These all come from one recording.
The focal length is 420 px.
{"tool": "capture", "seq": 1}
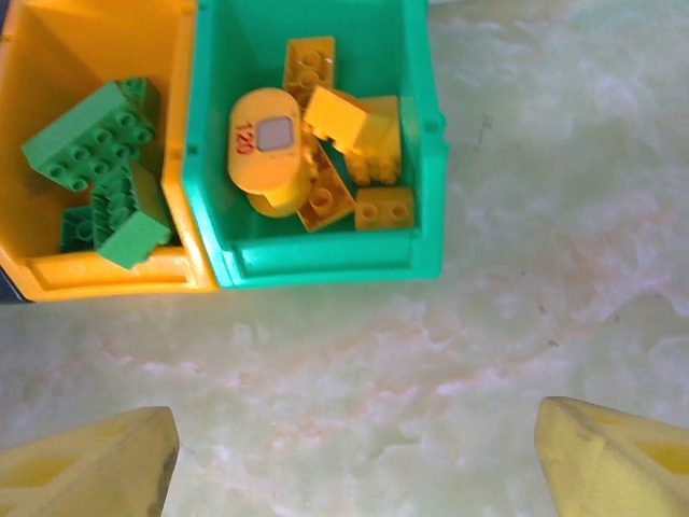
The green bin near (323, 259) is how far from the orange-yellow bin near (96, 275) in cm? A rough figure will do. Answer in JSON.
{"result_cm": 13}
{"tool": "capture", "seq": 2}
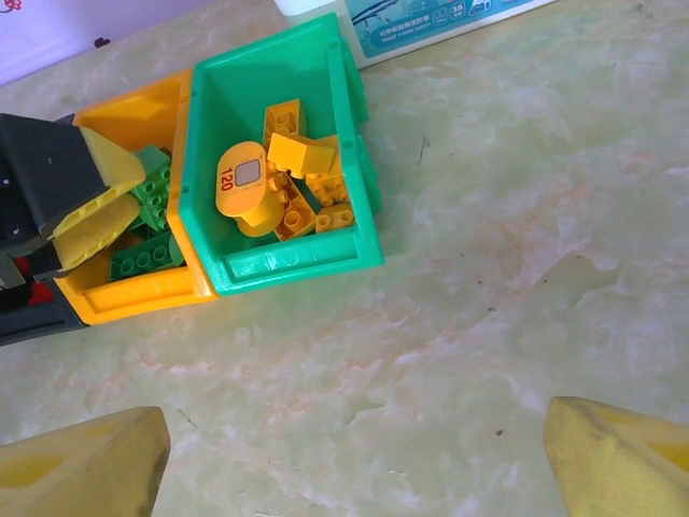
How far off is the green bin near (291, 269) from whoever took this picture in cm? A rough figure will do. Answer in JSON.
{"result_cm": 28}
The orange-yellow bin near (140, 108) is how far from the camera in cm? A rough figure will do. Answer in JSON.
{"result_cm": 35}
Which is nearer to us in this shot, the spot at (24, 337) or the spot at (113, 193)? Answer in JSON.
{"result": "spot at (113, 193)"}
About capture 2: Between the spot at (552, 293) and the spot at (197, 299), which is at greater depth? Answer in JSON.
{"result": "spot at (197, 299)"}
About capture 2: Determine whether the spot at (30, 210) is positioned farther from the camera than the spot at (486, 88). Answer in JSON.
{"result": false}
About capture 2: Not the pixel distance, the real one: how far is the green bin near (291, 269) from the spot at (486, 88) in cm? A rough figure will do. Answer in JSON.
{"result_cm": 21}
